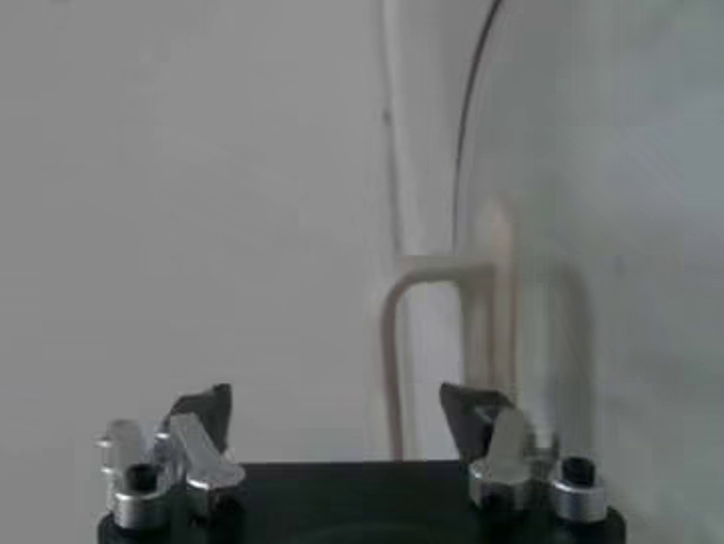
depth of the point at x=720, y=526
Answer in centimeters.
18 centimeters

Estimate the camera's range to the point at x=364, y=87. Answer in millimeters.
569 millimeters

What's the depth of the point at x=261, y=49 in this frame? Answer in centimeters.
56 centimeters

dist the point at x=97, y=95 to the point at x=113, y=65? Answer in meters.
0.03 meters

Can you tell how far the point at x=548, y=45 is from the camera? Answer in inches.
9 inches

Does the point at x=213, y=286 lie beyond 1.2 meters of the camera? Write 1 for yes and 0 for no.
0

